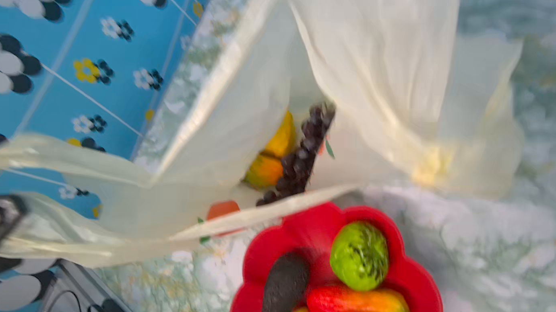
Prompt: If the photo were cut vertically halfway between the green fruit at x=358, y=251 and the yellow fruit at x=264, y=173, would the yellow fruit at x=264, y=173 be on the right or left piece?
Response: Left.

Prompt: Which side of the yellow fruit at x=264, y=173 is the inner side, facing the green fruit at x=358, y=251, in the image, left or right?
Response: Right.

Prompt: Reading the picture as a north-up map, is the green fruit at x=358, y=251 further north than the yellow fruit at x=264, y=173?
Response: No.

